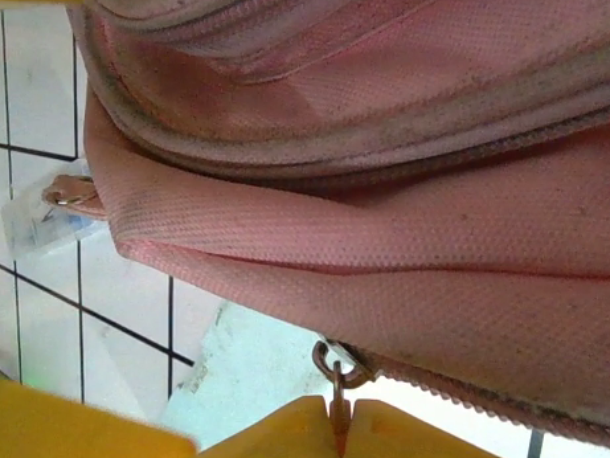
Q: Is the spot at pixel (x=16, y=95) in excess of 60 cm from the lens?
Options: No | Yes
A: No
